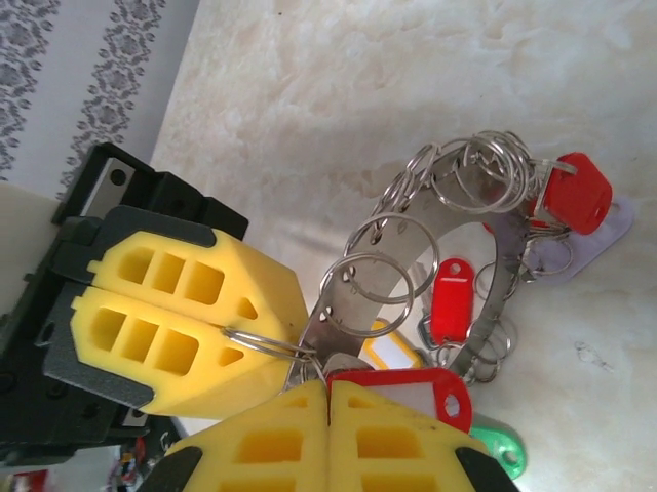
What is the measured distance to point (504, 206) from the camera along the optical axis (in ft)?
0.408

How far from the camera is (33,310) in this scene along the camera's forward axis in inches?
4.75

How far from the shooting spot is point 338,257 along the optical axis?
0.295m

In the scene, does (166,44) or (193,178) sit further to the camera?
(166,44)

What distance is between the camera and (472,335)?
0.667 feet

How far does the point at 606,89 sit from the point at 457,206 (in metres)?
0.134

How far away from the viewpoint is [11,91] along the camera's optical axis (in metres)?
0.580

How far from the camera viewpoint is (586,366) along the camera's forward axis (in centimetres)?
17.1

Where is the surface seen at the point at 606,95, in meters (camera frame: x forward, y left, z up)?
(0.188, -0.130, 0.073)

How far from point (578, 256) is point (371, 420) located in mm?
156

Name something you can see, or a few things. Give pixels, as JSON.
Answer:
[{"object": "keyring", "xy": [500, 269]}, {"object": "red key", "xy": [402, 394]}, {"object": "small ring", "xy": [282, 351]}]

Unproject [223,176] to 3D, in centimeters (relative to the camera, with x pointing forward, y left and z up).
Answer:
(45.7, 12.0, 8.3)

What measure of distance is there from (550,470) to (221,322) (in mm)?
161

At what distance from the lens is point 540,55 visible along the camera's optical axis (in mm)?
215

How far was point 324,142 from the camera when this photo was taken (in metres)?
0.335

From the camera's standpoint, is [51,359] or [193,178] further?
[193,178]

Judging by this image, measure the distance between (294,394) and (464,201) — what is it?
78 millimetres

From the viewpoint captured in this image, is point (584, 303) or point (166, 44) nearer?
point (584, 303)
